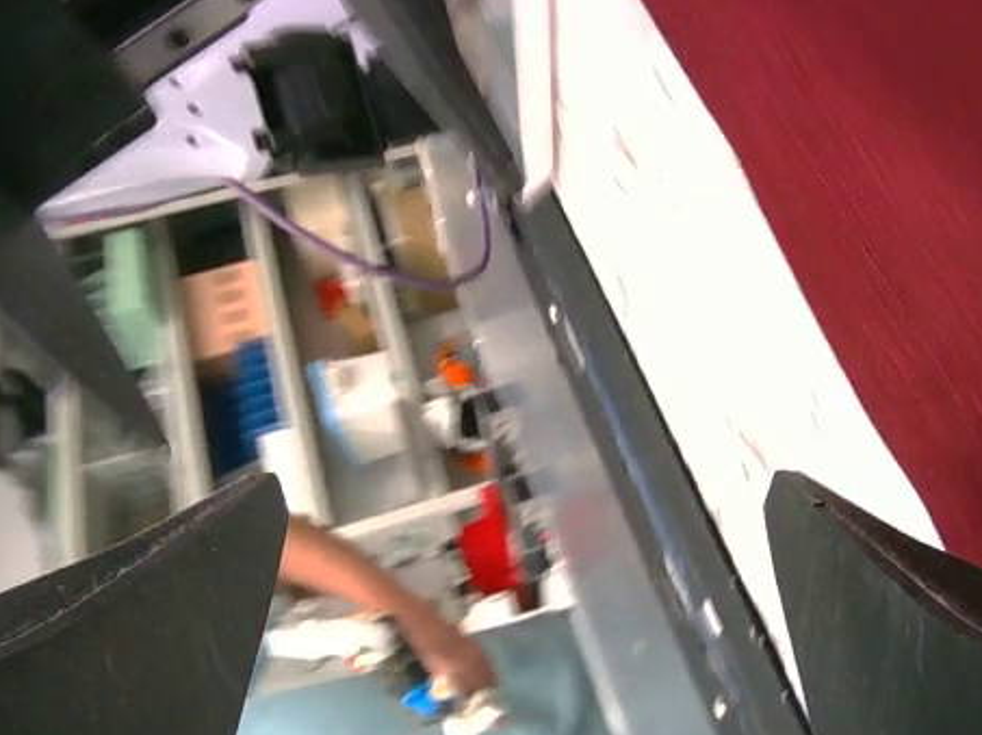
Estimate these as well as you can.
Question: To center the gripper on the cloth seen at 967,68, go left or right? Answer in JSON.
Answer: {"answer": "right"}

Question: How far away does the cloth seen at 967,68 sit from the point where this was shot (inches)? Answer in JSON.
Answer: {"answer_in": 5.0}

